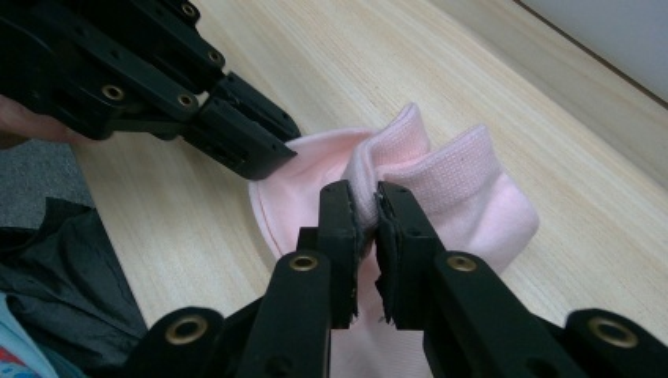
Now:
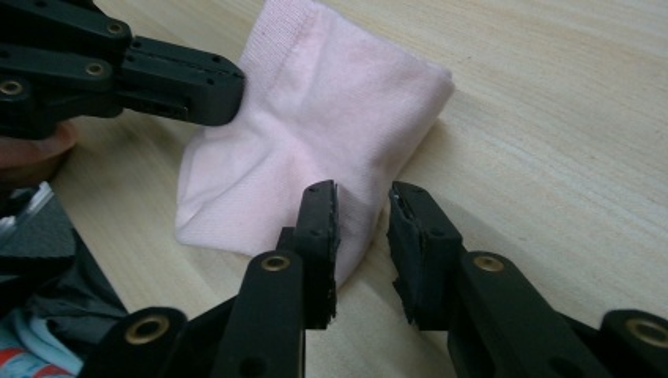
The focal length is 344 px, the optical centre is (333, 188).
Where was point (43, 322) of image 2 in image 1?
[3, 297]
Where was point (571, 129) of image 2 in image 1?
[582, 288]
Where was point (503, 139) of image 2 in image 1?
[530, 277]
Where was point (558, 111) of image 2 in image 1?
[575, 269]
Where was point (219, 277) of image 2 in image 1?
hidden
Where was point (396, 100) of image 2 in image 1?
[478, 234]
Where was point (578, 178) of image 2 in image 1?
hidden
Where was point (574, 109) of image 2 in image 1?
[587, 272]
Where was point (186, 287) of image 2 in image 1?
hidden
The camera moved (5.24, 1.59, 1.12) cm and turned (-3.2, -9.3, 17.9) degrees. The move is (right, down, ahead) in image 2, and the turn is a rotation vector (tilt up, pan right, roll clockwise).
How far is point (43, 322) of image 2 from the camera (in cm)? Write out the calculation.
In image 1: (3, 297)
Lens distortion: small
Corrected for the turn = (3, 297) rotated by (3.2, 9.3, -17.9) degrees = (139, 340)
Disparity in x = 139 − 43 = 96 px
Pixels from centre = 139 − 333 = -194 px
Depth = (focal length × move right − pixels from centre × move ahead) ÷ disparity = (344 × 5.24 − (-194) × 1.12) ÷ 96 = (1802.56 − (-217.28)) ÷ 96 = 2019.84 ÷ 96 = 21.0 cm
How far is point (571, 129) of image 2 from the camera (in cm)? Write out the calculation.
In image 1: (582, 288)
Lens distortion: small
Corrected for the turn = (582, 288) rotated by (3.2, 9.3, -17.9) degrees = (696, 179)
Disparity in x = 696 − 571 = 125 px
Pixels from centre = 696 − 333 = 363 px
Depth = (focal length × move right − pixels from centre × move ahead) ÷ disparity = (344 × 5.24 − 363 × 1.12) ÷ 125 = (1802.56 − 406.56) ÷ 125 = 1396 ÷ 125 = 11.2 cm
